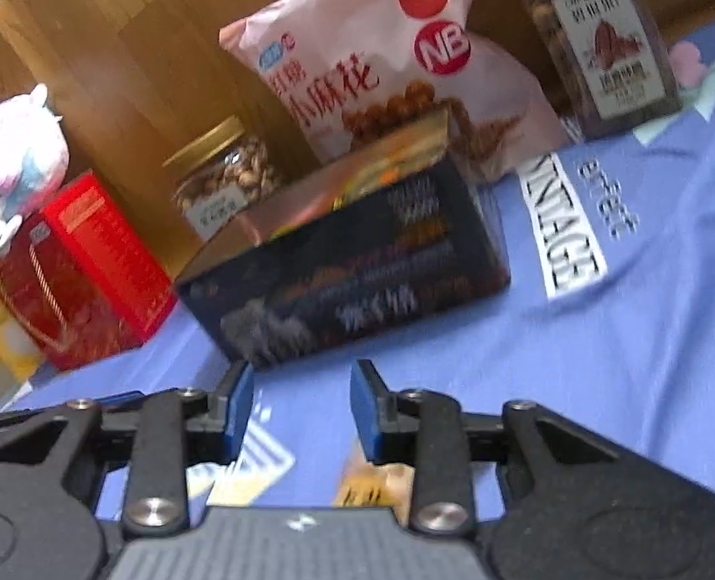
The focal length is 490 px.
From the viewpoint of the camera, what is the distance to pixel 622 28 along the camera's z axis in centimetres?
26.7

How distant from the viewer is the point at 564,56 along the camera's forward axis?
29.8 centimetres

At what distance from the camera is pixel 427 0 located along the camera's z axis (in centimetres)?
31.5

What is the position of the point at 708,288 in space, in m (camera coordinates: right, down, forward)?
(0.145, 0.002, 0.163)

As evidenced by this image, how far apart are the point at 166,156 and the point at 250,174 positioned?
15.7cm

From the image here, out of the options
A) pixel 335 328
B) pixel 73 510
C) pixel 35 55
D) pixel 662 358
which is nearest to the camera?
pixel 73 510

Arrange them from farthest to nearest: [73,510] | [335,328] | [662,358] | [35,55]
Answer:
[35,55] → [335,328] → [662,358] → [73,510]

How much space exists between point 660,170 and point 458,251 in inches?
5.43

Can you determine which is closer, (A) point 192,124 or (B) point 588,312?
(B) point 588,312

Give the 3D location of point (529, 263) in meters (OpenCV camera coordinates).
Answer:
(0.099, -0.014, 0.269)

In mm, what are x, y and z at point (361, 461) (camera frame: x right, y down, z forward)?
(3, 70, 190)

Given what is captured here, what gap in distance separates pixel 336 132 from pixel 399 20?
0.11 metres

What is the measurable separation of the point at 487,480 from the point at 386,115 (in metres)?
0.29

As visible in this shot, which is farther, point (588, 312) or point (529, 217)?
point (529, 217)

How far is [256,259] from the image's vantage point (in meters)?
0.28

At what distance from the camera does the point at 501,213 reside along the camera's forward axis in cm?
33.2

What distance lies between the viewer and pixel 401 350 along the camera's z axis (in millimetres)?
266

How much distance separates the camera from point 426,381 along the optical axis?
232mm

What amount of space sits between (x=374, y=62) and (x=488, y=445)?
1.059ft

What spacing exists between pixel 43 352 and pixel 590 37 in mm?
703

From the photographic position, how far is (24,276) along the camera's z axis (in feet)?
1.57

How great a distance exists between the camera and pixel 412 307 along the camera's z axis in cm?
27.7
